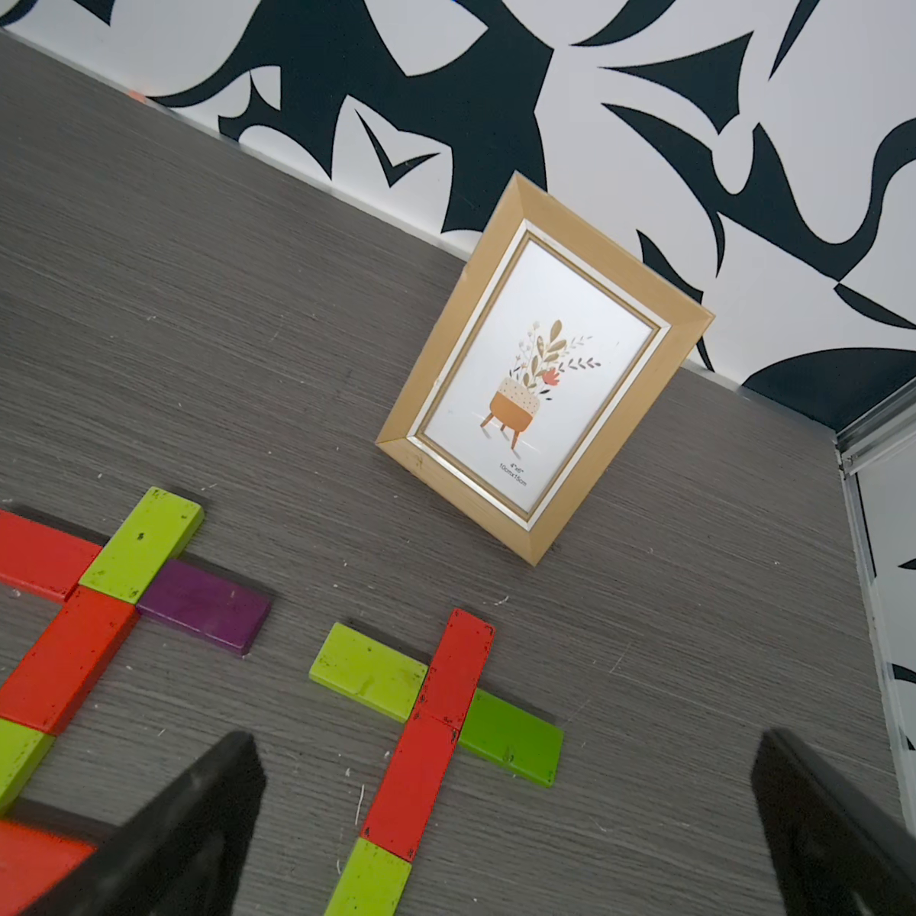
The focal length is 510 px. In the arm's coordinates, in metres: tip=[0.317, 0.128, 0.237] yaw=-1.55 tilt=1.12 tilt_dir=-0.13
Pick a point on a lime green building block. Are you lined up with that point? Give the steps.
Lime green building block: pixel (373, 879)
Where the gripper would land if lowered straight down: (400, 822)
Gap right in the picture ≈ -0.009 m
Gap up in the picture ≈ -0.022 m
Picture right, in the arm's axes = (cos(yaw), sin(yaw)) = (cos(-1.55), sin(-1.55)) = (0.021, -1.000)
Picture up, in the arm's axes = (-sin(yaw), cos(yaw)) = (1.000, 0.021)
Move = gap right · picture right + gap up · picture up = -0.009 · (0.021, -1.000) + (-0.022) · (1.000, 0.021) = (-0.022, 0.009) m
Target = tip + move = (0.317, 0.128) + (-0.022, 0.009) = (0.295, 0.137) m
Length of the move = √((-0.022)² + 0.009²) = 0.024 m
Lined up (within 0.02 m)? 0.024 ≥ 0.02, so no
